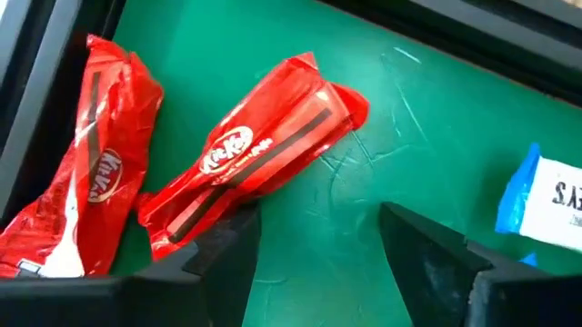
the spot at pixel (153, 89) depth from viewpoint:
9.6 cm
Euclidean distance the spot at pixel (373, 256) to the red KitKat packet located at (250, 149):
6.1 cm
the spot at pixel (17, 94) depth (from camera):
9.0 cm
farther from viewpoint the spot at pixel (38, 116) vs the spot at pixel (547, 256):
The spot at pixel (547, 256)
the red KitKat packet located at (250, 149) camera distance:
8.8 cm
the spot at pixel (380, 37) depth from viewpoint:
10.7 cm
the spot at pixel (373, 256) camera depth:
10.9 cm
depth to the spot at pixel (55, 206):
8.7 cm
